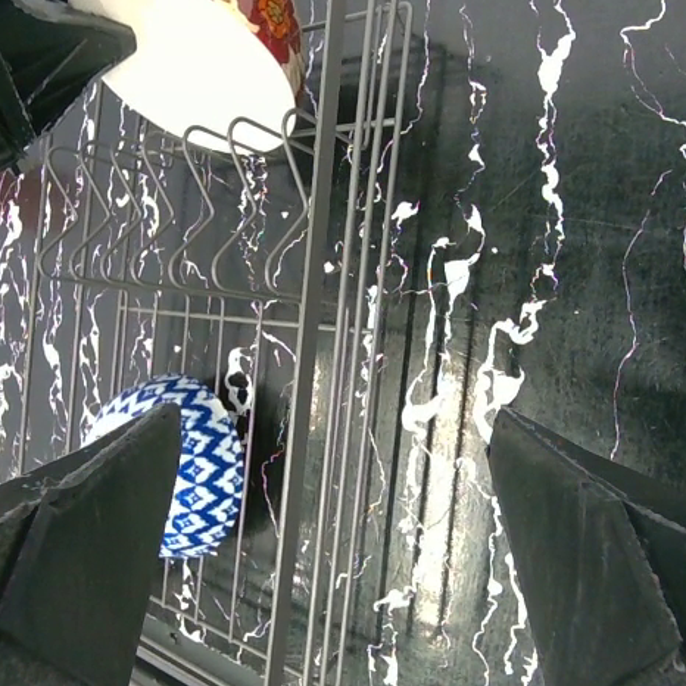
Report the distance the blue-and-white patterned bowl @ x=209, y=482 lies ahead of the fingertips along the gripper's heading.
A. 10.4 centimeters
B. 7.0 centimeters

B

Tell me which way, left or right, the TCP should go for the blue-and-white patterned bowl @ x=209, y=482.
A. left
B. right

A

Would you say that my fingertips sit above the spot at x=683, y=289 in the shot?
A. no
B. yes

A

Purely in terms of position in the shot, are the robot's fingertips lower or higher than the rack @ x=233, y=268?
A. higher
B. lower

B

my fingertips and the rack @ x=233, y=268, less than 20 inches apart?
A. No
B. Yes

B

